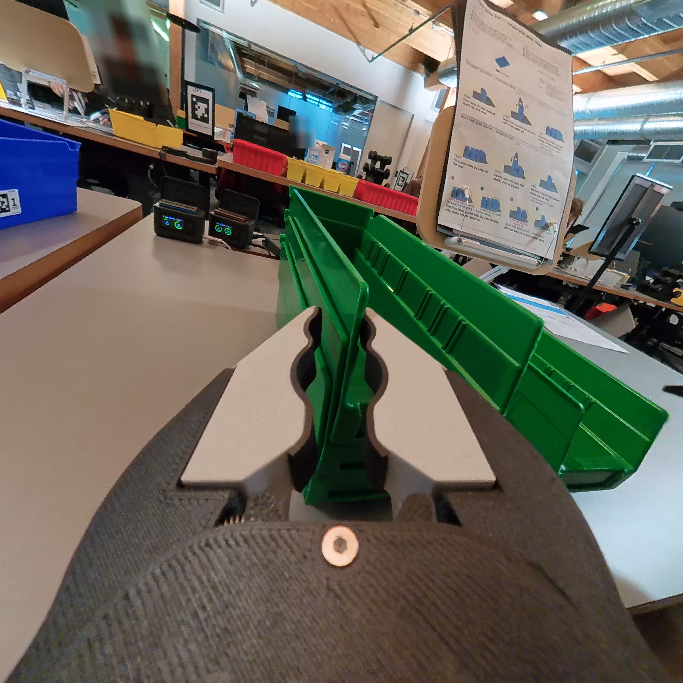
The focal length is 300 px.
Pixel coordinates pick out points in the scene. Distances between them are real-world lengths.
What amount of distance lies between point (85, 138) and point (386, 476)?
1932mm

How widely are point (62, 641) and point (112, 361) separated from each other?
0.263 meters

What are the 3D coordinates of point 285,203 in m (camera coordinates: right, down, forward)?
(-0.362, -0.885, 1.936)

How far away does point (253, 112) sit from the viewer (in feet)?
12.221

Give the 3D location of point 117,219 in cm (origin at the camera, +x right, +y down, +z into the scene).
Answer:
(-39.0, -21.2, 53.0)

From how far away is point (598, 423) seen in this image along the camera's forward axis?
0.889 feet

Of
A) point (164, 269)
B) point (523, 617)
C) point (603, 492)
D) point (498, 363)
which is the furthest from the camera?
point (164, 269)

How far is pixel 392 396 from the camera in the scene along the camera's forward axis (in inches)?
3.35

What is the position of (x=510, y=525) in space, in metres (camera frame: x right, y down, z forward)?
(0.032, 0.035, 0.057)

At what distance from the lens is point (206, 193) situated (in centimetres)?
55.6

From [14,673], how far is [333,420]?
0.108 meters

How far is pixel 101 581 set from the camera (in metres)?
0.050

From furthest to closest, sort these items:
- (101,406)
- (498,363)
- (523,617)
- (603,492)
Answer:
(603,492) → (101,406) → (498,363) → (523,617)

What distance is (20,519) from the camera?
15.3 cm

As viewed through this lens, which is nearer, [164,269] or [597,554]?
[597,554]

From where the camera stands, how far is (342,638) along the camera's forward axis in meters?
0.041

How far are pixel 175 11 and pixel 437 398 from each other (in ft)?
23.570

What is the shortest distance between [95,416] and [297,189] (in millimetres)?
278

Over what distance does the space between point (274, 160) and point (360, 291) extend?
1.785 m

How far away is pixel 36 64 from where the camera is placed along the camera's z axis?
1.275 meters

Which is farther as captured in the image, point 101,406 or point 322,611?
point 101,406

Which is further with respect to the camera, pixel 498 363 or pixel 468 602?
pixel 498 363

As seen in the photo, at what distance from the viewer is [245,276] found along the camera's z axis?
491 millimetres
